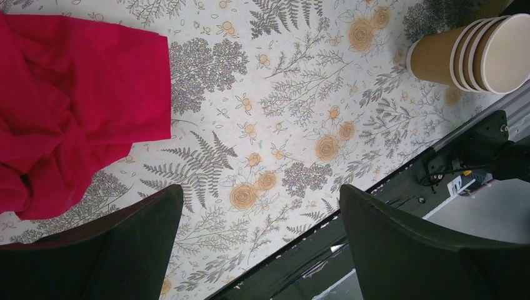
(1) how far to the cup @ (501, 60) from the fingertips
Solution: 346 mm
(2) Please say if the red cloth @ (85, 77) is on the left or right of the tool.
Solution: Left
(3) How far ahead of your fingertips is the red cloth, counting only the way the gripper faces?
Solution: 158 mm
